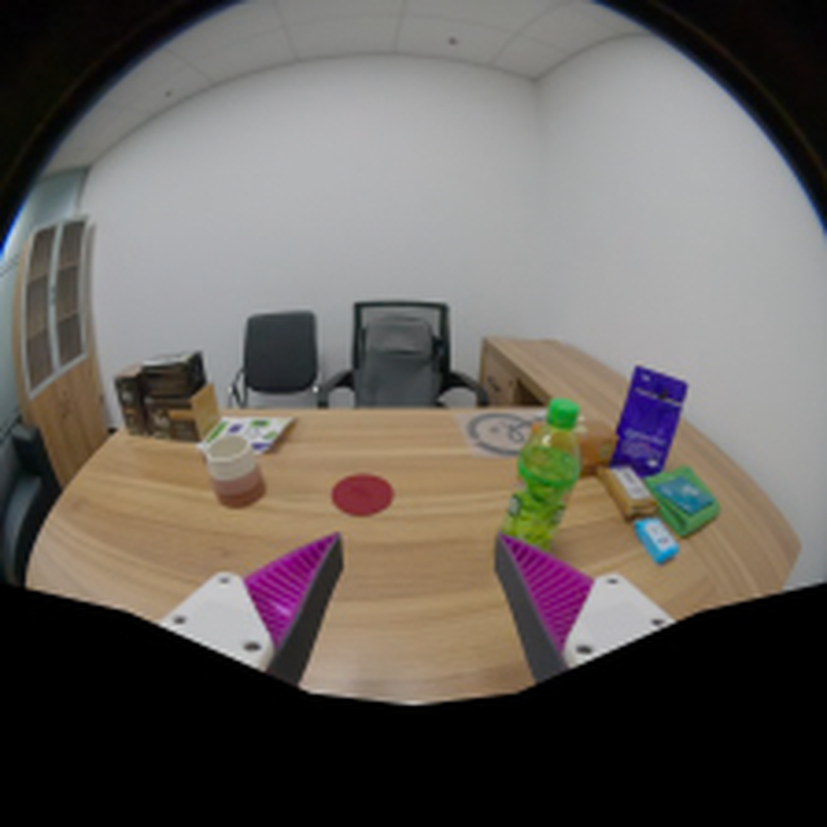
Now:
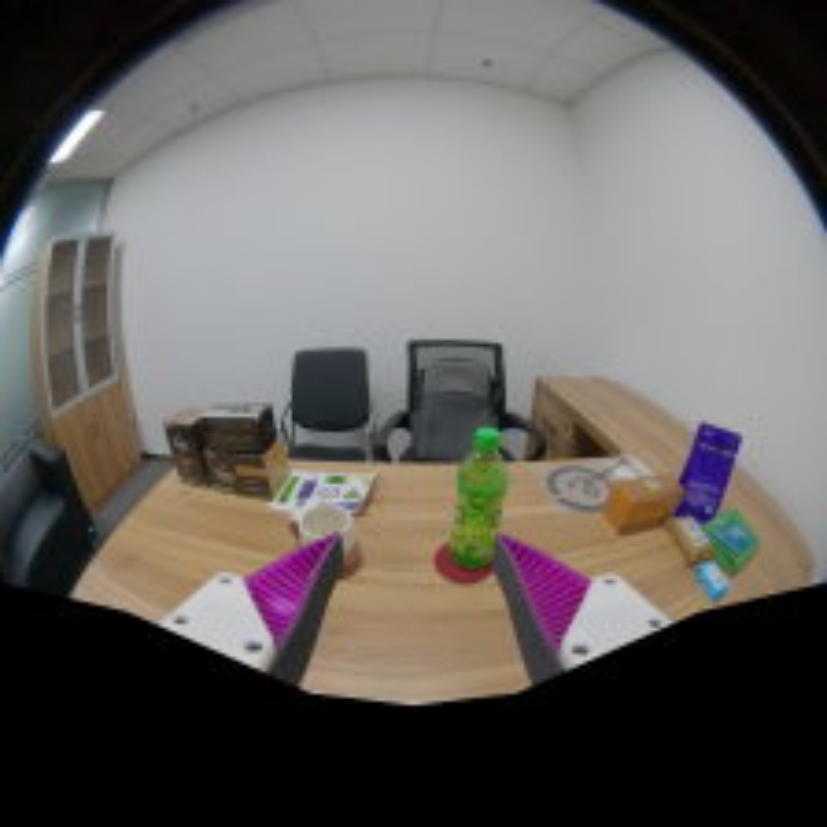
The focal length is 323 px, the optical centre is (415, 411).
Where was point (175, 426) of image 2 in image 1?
[122, 378]
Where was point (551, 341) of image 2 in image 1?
[503, 305]
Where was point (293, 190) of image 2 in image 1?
[252, 163]
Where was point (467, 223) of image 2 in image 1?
[418, 189]
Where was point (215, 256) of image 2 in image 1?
[178, 230]
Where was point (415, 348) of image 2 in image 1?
[360, 309]
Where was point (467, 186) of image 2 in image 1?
[420, 154]
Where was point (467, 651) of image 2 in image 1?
[347, 581]
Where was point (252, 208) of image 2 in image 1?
[214, 182]
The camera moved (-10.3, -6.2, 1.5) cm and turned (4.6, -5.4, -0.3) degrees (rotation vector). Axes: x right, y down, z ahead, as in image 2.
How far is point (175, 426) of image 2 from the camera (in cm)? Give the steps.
In image 1: (122, 378)
Lens distortion: too large to triangulate
Depth ~ 50.5 cm
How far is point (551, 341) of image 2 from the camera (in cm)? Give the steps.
In image 1: (503, 305)
Lens distortion: too large to triangulate
Depth ~ 160.2 cm
